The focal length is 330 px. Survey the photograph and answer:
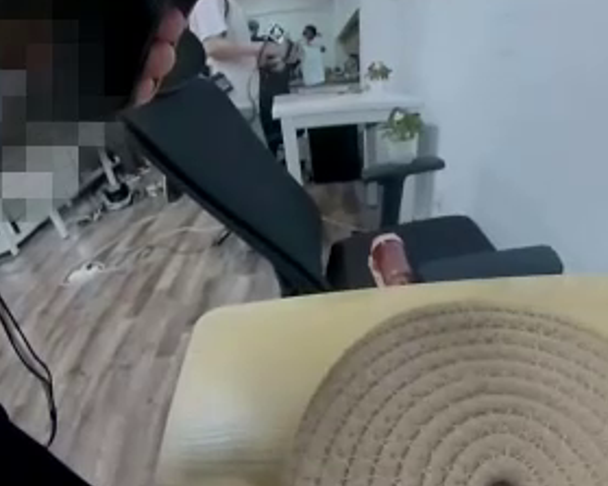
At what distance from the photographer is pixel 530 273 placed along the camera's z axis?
43.3cm

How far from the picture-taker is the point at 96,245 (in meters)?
2.449

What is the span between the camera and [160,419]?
3.411 ft

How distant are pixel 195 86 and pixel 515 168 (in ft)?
2.386

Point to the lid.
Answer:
(399,434)

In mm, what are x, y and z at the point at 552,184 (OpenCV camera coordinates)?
(503, -159, 605)

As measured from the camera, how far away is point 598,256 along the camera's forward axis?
1.513ft

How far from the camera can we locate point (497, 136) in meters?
0.831

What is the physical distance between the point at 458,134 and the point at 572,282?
0.950 metres

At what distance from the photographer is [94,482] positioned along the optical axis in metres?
0.848

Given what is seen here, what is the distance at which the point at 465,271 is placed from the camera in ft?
1.519

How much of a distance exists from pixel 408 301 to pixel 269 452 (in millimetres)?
167

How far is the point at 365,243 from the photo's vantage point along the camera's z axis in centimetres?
95.1

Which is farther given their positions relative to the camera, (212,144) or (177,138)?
(212,144)

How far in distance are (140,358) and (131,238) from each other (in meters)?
1.305

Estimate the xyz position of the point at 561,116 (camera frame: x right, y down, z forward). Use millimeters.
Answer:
(484, -292, 565)

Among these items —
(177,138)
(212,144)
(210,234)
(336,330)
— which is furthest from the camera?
(210,234)

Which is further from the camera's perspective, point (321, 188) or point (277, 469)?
point (321, 188)
